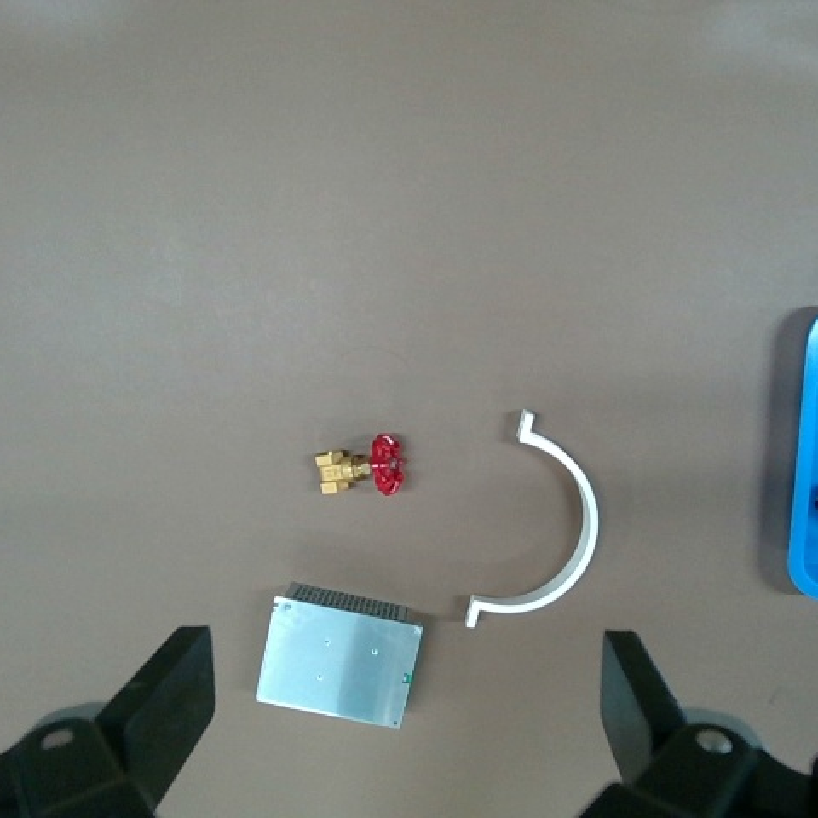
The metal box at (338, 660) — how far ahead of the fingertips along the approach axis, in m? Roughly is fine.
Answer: approximately 0.39 m
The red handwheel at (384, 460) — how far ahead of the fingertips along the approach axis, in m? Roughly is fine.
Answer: approximately 0.39 m
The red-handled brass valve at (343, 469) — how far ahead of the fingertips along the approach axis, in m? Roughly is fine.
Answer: approximately 0.40 m
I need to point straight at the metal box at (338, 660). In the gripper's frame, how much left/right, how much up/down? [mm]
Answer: left by 86 mm, down by 185 mm
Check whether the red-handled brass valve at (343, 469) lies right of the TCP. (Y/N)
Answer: N
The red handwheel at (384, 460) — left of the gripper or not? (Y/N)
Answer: Y
